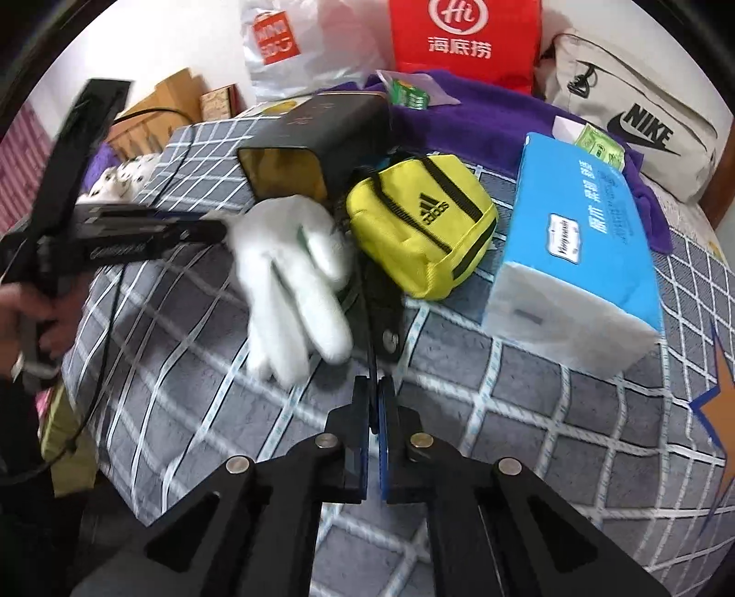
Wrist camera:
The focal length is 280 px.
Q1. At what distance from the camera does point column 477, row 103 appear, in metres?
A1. approximately 0.302 m

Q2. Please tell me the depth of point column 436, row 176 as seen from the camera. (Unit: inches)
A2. approximately 6.3 in

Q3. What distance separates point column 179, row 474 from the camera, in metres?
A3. approximately 0.112 m

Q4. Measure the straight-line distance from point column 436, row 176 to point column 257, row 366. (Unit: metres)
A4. approximately 0.151 m

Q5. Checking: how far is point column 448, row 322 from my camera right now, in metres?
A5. approximately 0.143 m

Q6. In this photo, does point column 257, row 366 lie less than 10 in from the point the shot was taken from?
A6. yep

